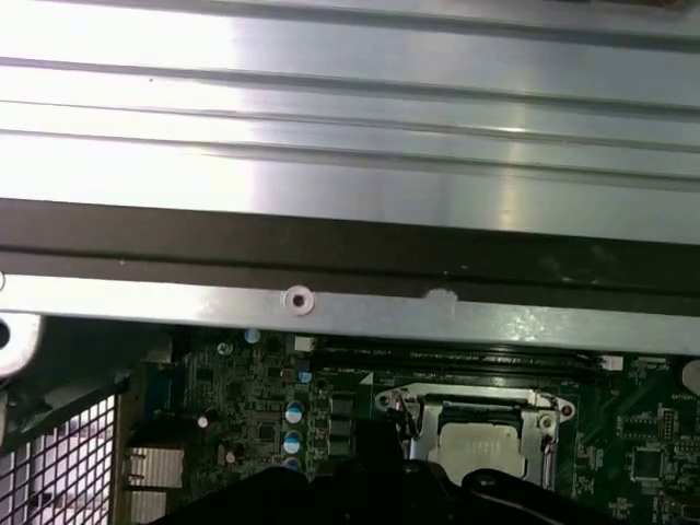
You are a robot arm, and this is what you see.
- the spot at (205, 289) depth: 3 inches.
- far object the spot at (339, 226) vs the spot at (235, 369): The spot at (235, 369).
- the spot at (98, 302) depth from viewpoint: 3 inches.
- sensor-to-spot at (150, 267) distance: 3 inches.
- farther item, the spot at (349, 424) vs the spot at (560, 278): The spot at (349, 424).
- the spot at (205, 289) ↔ the spot at (560, 278) distance: 2 inches.
- range the spot at (349, 424) to the spot at (150, 267): 7 inches.
